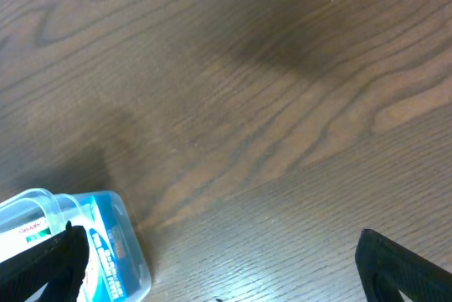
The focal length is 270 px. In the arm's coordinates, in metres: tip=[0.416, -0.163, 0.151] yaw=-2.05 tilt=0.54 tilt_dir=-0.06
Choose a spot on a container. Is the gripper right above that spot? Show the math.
Container: at (29, 217)
Where the gripper would land: (263, 198)
Offset right in the image ~ -0.178 m
Offset up in the image ~ -0.014 m
Image right, in the arm's axes = (cos(yaw), sin(yaw)) = (cos(-2.05), sin(-2.05)) = (-0.461, -0.887)
Image up, in the arm's axes = (-sin(yaw), cos(yaw)) = (0.887, -0.461)
Move = offset right * image right + offset up * image up = -0.178 * (-0.461, -0.887) + (-0.014) * (0.887, -0.461) = (0.070, 0.164) m
Target = tip + move = (0.416, -0.163) + (0.070, 0.164) = (0.486, 0.001) m
Length of the move = sqrt(0.070**2 + 0.164**2) = 0.178 m
Lined up (within 0.02 m)? 0.178 >= 0.02, so no
